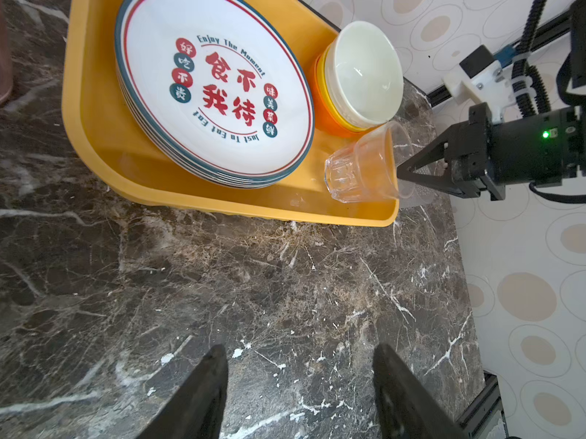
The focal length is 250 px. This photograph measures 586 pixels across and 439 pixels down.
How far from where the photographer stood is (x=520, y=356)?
0.57 metres

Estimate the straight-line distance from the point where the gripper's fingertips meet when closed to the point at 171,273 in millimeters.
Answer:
172

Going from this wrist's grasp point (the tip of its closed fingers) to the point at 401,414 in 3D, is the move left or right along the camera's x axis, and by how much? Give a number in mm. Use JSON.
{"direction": "right", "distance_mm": 29}

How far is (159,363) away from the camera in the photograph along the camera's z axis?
208 mm

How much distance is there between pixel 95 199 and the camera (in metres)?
0.20

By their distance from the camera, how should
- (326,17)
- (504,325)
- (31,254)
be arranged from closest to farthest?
1. (31,254)
2. (326,17)
3. (504,325)

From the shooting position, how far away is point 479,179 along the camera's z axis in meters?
0.22

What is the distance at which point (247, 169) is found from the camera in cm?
24.4

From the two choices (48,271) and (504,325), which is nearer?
(48,271)

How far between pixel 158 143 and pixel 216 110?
0.07 meters

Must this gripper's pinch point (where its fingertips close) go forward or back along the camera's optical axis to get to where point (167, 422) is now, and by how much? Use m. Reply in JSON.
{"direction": "back", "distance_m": 0.032}

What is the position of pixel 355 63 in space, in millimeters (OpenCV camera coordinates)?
(86, -201, 337)

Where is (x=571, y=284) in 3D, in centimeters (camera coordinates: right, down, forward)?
(59.9, 13.0, 51.0)

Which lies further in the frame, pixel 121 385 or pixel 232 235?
pixel 232 235

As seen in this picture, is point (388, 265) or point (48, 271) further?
point (388, 265)

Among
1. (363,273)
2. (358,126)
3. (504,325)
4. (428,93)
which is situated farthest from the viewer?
(428,93)

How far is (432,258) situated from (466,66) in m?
0.36

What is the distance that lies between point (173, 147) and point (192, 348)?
0.537 feet

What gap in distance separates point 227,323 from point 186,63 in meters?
0.24

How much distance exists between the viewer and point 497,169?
9.02 inches

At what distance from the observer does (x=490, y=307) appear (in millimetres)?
616

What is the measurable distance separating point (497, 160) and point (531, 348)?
0.59 m

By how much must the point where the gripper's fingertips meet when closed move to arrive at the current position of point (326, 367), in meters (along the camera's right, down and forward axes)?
(0.040, 0.121, 0.210)

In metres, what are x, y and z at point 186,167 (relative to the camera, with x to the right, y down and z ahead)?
(-0.093, -0.043, 0.219)

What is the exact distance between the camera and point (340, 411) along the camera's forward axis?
30.5 cm

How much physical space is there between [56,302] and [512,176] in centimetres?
38.9

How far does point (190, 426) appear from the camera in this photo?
0.209ft
